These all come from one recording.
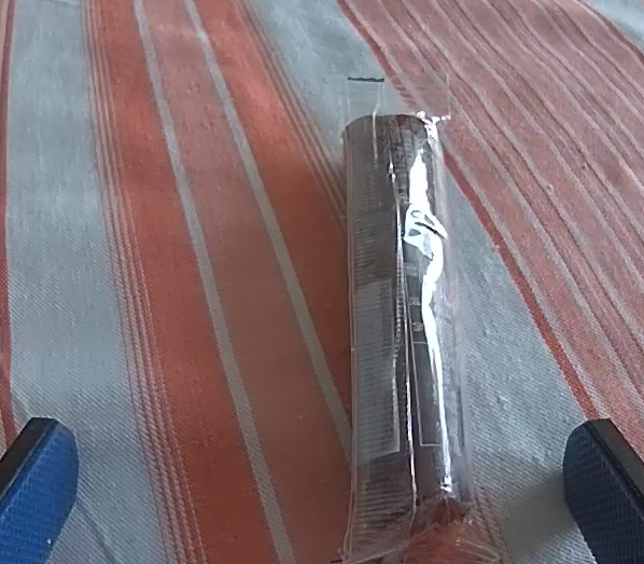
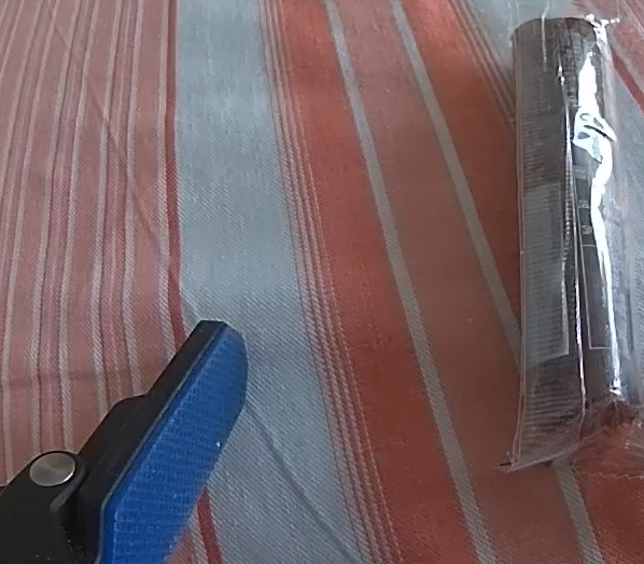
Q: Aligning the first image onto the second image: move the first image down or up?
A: up
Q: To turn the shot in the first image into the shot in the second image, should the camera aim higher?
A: no
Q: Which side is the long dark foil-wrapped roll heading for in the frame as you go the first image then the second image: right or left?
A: right
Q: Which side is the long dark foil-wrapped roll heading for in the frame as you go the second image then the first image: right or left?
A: left
